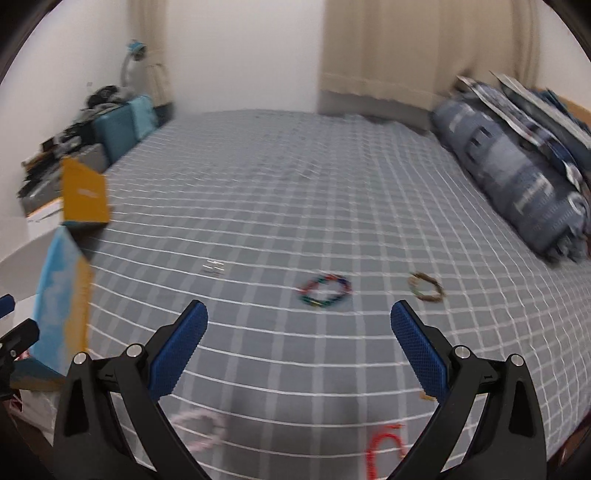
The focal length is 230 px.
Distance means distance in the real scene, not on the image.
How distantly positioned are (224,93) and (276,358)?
3.969 ft

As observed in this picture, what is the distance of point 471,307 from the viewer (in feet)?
0.925

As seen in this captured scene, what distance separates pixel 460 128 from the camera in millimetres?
672

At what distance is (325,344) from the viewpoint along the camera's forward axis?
0.251 meters

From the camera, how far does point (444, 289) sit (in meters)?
0.313

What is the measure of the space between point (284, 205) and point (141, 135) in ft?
3.172

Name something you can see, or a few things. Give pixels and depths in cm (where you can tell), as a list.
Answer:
- multicoloured bracelet [324, 291]
- bed [280, 192]: 52.8 cm

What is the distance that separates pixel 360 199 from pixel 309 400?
440mm

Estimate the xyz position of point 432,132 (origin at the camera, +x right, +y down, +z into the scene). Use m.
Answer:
(0.669, -0.555, 0.933)

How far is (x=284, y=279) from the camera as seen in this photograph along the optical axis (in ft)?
1.077

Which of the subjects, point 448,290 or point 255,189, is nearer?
point 448,290

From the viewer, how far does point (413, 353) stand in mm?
81

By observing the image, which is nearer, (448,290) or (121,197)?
(448,290)

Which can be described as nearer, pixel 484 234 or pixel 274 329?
pixel 274 329

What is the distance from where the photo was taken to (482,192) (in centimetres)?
62.7

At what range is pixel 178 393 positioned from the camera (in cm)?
19.0

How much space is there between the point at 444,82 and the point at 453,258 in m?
0.877

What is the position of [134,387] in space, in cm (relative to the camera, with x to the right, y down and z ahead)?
(-5.0, 4.4, 4.3)
